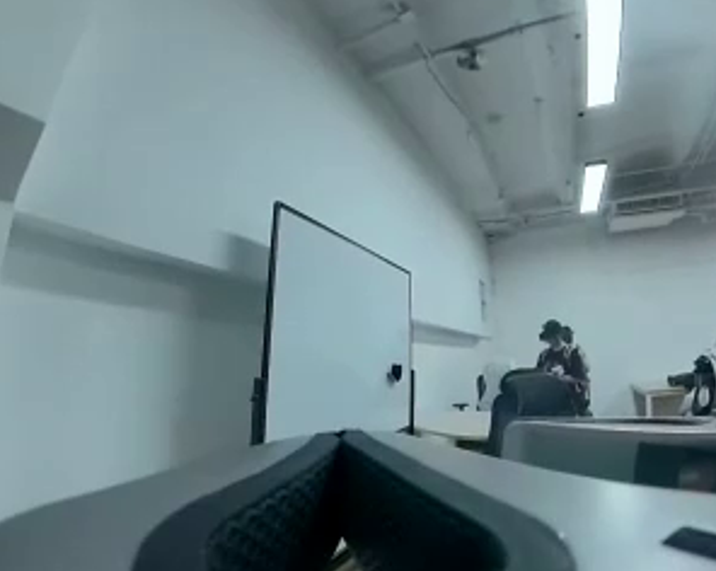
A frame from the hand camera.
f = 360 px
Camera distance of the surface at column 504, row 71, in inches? Roughly 98.1 in.
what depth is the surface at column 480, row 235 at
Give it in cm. Maybe 484.4 cm.
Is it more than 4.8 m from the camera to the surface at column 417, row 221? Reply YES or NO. NO
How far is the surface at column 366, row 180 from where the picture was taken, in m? 2.079 m from the camera.
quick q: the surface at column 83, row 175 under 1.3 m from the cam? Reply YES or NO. YES
